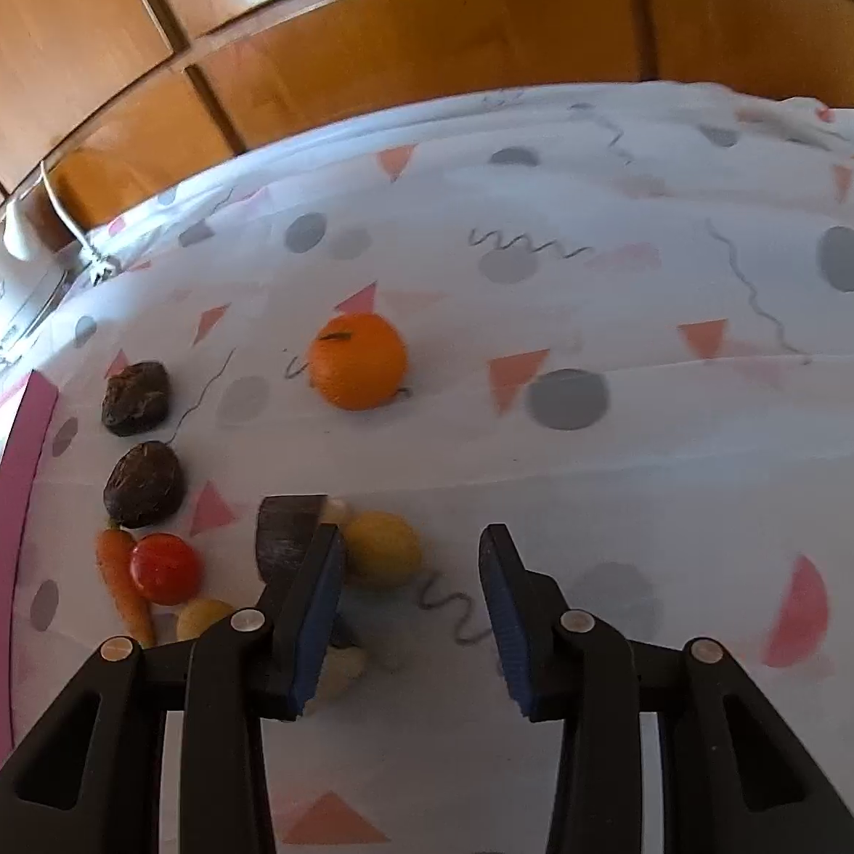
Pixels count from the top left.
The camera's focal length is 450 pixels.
Question: Toward the fruit at 164,567: must the orange at 357,360 shift left or right in the frame? Return JSON.
Answer: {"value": "left"}

Question: In this photo, with respect to the orange at 357,360, does the carrot at 115,544 appear left or right? Return JSON.
Answer: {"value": "left"}

Question: Determine whether the orange at 357,360 is down or up from the carrot at 115,544 in the image. Return JSON.
Answer: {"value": "up"}

Question: To reach the fruit at 164,567 in this image, which way should the orange at 357,360 go vertically? Return JSON.
Answer: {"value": "down"}

